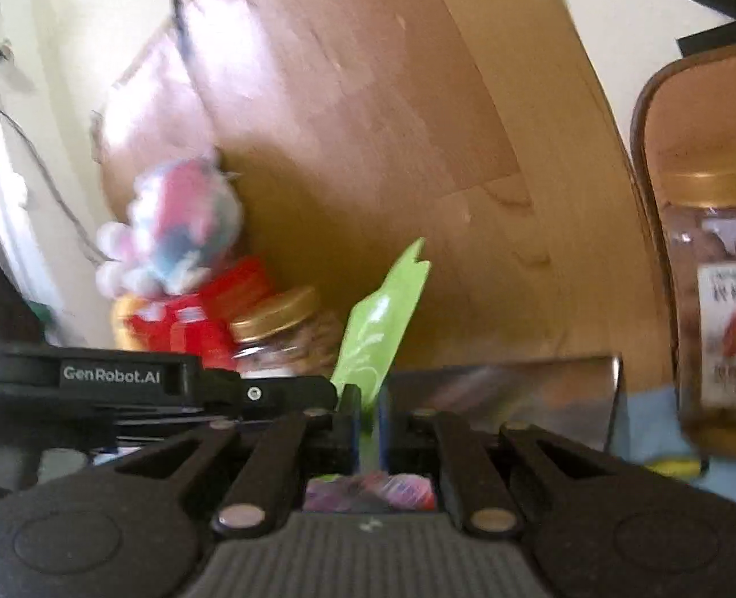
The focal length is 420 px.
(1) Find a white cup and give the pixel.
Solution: No white cup in view
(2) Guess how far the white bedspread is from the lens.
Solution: White bedspread not found
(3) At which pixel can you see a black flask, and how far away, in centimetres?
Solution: Not in the image
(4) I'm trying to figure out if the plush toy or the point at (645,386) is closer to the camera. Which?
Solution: The point at (645,386)
